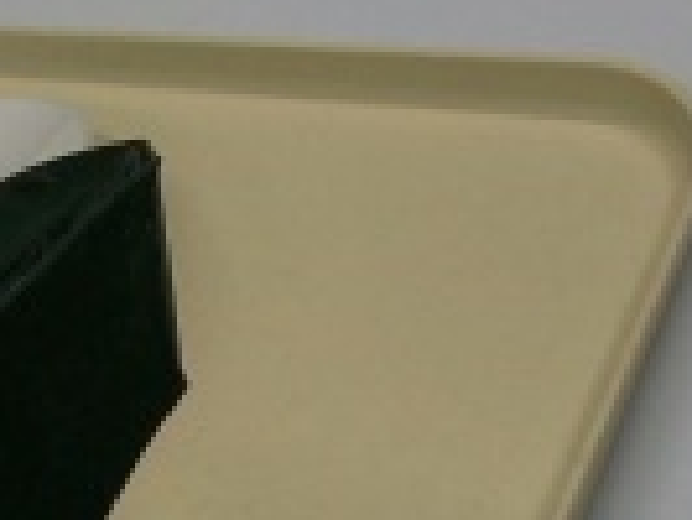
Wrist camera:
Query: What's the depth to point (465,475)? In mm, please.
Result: roughly 195 mm
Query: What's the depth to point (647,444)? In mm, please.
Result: roughly 191 mm
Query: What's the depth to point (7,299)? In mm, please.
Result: roughly 77 mm
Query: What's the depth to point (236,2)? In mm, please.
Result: roughly 348 mm
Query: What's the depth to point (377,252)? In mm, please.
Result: roughly 243 mm
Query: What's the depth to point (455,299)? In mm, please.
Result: roughly 226 mm
